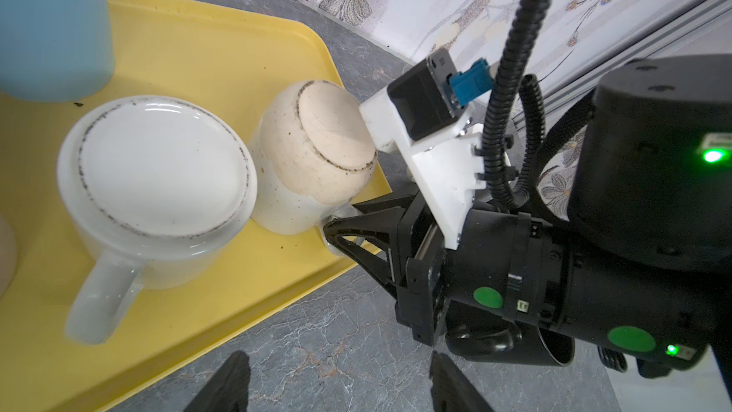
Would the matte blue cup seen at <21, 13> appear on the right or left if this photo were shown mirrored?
right
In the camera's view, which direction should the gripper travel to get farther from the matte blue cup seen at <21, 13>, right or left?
right
